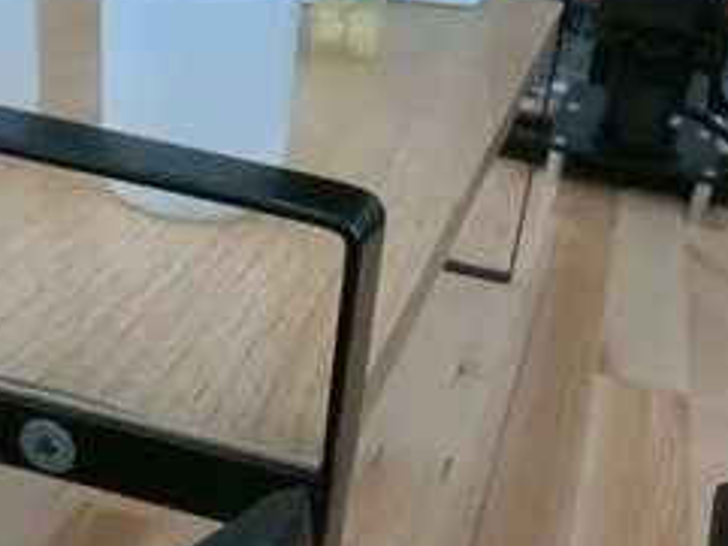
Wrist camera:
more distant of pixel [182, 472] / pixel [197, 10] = pixel [197, 10]
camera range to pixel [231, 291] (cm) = 15.6
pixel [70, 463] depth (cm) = 12.5
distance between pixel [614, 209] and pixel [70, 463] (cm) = 57.8
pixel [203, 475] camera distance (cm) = 12.2
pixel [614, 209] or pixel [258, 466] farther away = pixel [614, 209]
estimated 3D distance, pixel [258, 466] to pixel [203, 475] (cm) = 0.7
